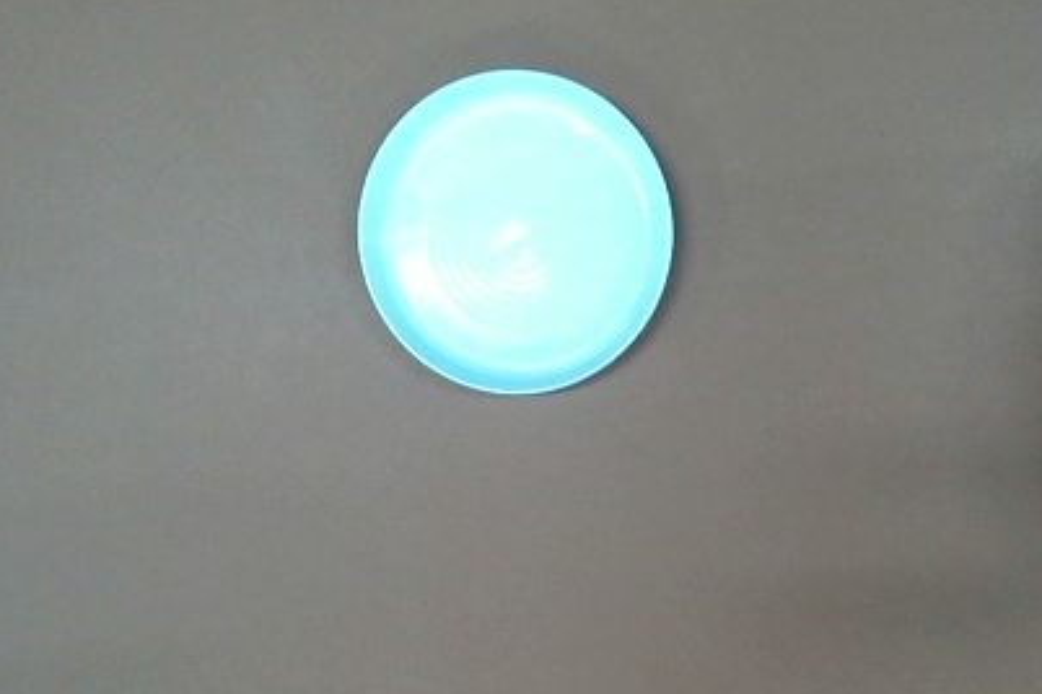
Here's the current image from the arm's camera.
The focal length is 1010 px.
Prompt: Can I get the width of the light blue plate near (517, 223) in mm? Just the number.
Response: 184

